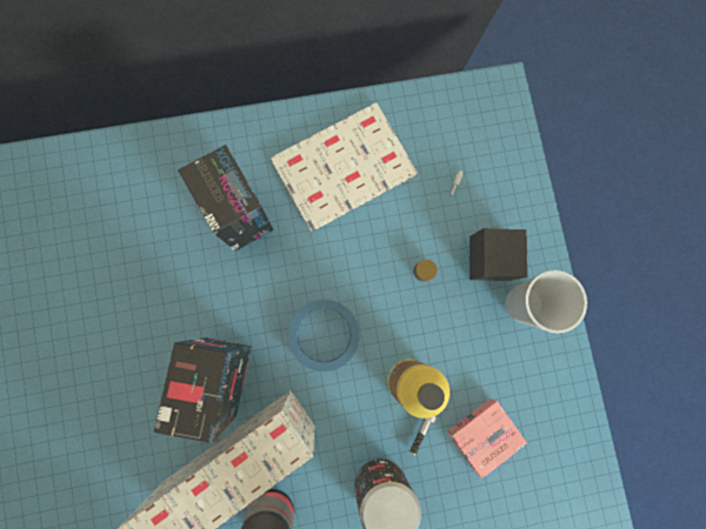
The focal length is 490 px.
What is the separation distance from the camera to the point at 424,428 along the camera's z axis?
2.274ft

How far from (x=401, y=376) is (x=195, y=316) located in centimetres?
30.7

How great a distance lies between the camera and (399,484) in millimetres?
595

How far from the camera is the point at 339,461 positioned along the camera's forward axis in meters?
0.70

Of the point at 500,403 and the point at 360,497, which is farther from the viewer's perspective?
the point at 500,403

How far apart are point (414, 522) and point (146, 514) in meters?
0.30

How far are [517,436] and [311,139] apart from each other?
1.699 ft

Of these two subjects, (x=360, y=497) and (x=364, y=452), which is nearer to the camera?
(x=360, y=497)

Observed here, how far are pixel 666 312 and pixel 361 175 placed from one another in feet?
4.32

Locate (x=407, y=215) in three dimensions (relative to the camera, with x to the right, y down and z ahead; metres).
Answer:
(0.082, -0.074, 0.743)

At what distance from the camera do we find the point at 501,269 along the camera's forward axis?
0.68m

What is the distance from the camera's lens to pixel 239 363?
62.1 cm

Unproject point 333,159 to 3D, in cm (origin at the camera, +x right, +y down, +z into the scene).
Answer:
(-2.9, -15.6, 73.2)

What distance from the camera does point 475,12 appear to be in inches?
33.58

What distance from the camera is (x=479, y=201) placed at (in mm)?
753

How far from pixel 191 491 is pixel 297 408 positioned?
0.17m

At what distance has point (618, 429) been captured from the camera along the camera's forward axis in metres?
1.52

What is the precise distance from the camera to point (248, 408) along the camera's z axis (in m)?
0.70

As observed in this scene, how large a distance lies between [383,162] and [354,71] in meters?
0.33

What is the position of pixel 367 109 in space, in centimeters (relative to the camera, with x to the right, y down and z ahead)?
(2.2, -23.3, 74.4)

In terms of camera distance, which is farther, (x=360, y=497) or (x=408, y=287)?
(x=408, y=287)
